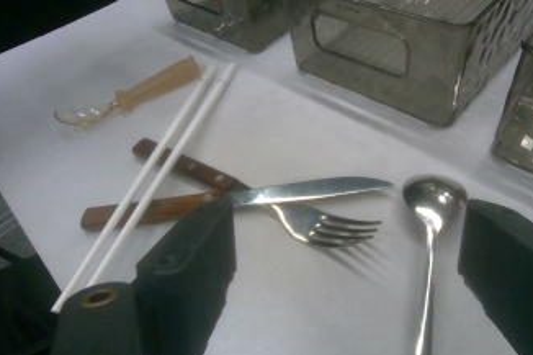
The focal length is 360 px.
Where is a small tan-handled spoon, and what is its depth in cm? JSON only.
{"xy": [77, 116], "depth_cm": 30.6}
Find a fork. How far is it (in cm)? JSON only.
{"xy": [319, 228], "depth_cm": 21.3}
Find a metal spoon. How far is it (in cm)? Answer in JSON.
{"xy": [434, 195], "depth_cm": 21.4}
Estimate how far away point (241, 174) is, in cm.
25.3
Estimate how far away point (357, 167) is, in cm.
24.3
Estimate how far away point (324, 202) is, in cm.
22.7
